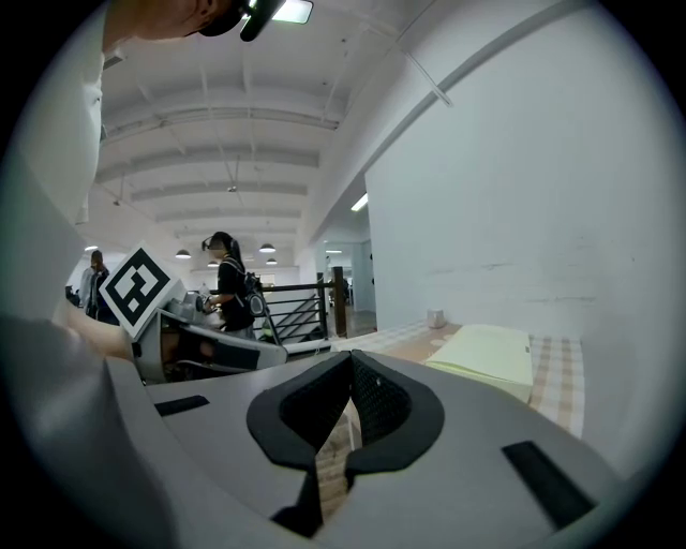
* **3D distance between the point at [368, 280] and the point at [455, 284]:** 419.8 cm.
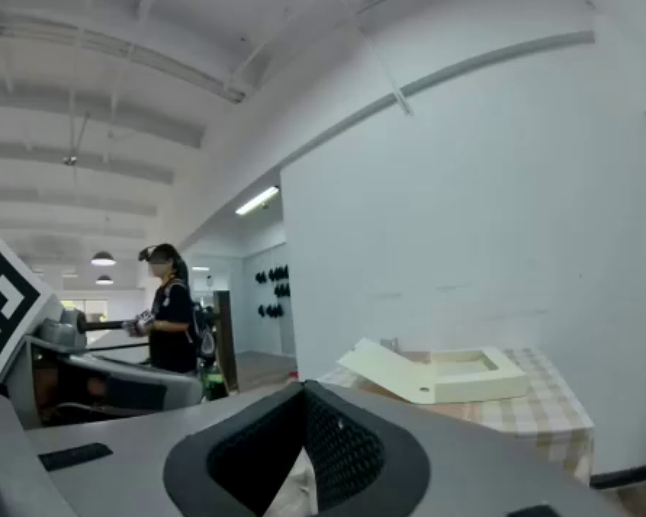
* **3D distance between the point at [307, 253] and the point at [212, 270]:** 367.7 cm.
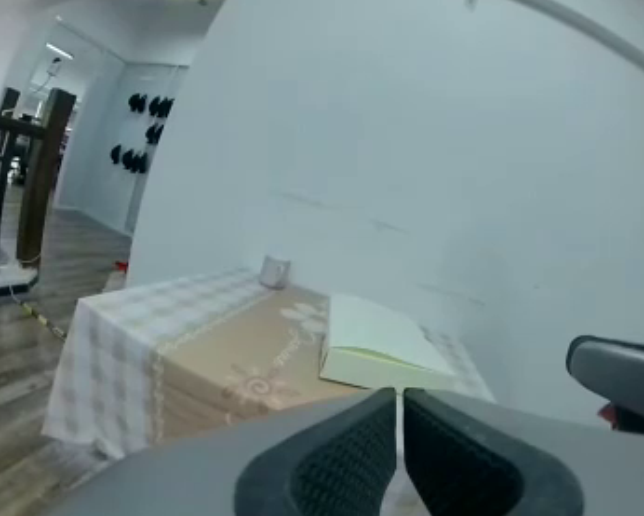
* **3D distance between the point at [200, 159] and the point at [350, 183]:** 59.8 cm.
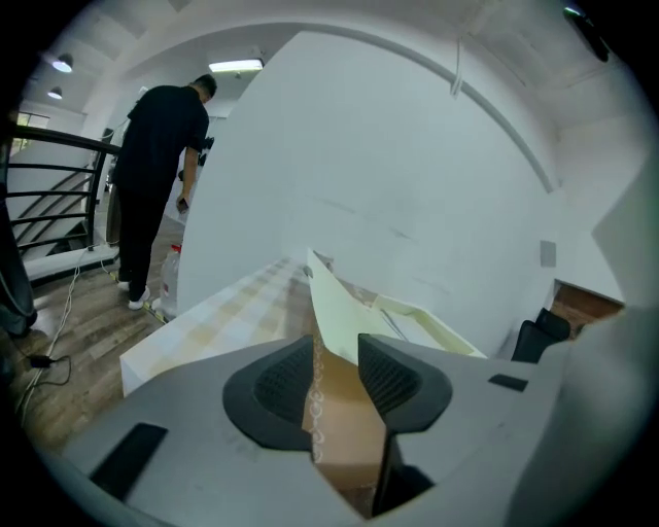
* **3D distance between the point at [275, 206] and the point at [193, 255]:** 51.4 cm.
